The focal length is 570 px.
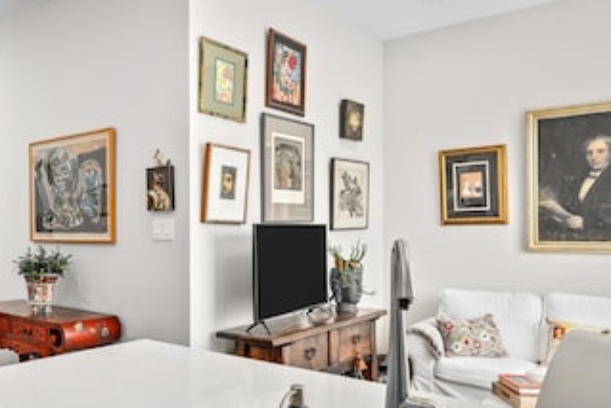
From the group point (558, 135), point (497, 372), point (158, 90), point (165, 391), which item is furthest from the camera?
point (558, 135)

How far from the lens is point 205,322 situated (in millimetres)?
2964

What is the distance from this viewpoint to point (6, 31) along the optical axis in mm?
3815

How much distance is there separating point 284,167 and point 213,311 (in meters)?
1.11

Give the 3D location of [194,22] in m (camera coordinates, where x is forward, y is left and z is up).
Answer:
(2.96, 0.60, 0.95)

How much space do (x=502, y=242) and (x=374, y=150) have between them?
3.96ft

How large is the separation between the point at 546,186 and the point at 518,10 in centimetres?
132

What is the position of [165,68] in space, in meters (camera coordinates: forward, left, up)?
(3.00, 0.77, 0.73)

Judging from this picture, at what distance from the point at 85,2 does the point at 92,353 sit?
8.01 feet

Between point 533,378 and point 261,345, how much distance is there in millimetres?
1686

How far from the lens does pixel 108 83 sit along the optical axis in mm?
3242

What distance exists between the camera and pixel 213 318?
3027 mm

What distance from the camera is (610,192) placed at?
4238 millimetres

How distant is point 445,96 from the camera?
15.9 ft

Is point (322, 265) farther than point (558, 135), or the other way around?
point (558, 135)

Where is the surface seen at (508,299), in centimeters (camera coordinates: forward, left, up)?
(429, -138, -69)

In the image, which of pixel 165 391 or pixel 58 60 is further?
pixel 58 60

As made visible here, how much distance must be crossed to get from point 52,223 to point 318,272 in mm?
1736

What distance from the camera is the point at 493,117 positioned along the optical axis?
183 inches

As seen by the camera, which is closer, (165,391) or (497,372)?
(165,391)

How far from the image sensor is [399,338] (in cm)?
116

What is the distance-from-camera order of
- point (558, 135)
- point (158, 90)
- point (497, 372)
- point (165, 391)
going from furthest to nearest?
point (558, 135), point (497, 372), point (158, 90), point (165, 391)

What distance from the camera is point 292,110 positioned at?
3.80m
